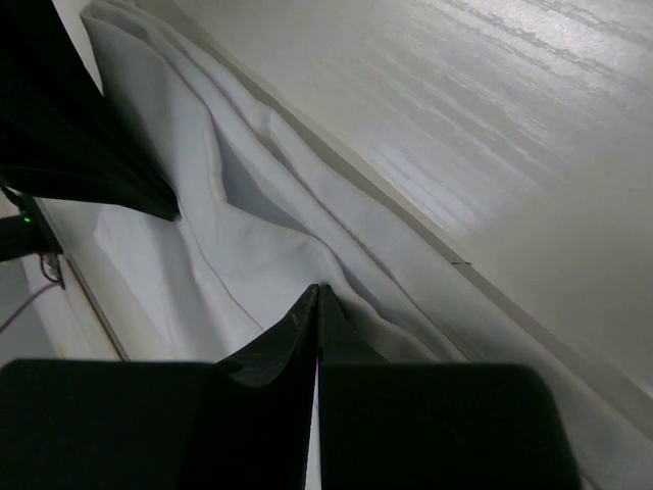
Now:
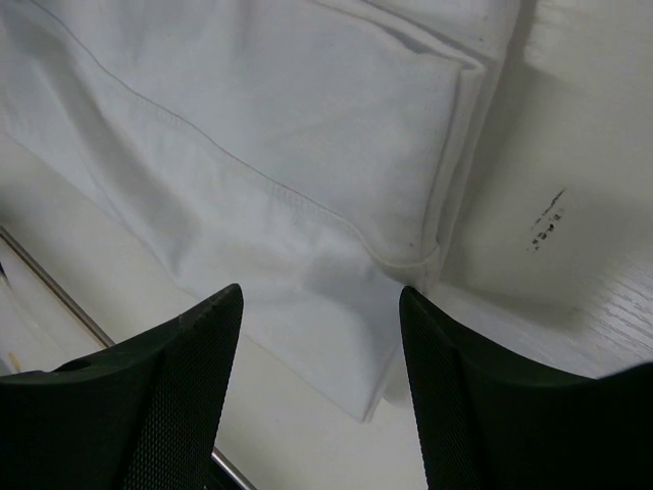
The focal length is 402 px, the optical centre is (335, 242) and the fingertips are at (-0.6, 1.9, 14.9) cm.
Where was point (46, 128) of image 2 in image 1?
[134, 256]
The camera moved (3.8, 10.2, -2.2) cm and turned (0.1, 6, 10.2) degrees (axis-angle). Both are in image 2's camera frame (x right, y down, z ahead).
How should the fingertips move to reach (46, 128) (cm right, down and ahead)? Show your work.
In image 1: (134, 256)
Lens distortion: small
Corrected for the turn = (134, 256) rotated by (-0.1, -6, -10.2) degrees = (85, 299)
Disparity in y = 299 - 128 = 171 px
Pixels from centre = 299 - 242 = 57 px
Depth = (focal length · move down - pixels from centre · move ahead) / disparity = (402 · 10.2 - 57 · (-2.2)) / 171 = (4100.4 - (-125.4)) / 171 = 4225.8 / 171 = 24.7 cm
Right of the camera ≈ -18.1 cm
Down from the camera ≈ -7.1 cm
Offset = (right, down, depth) - fingertips = (-18.1, -7.1, 24.7) - (-0.6, 1.9, 14.9) = (-17.5, -9.0, 9.8) cm
Would closing now pinch that exact spot? no
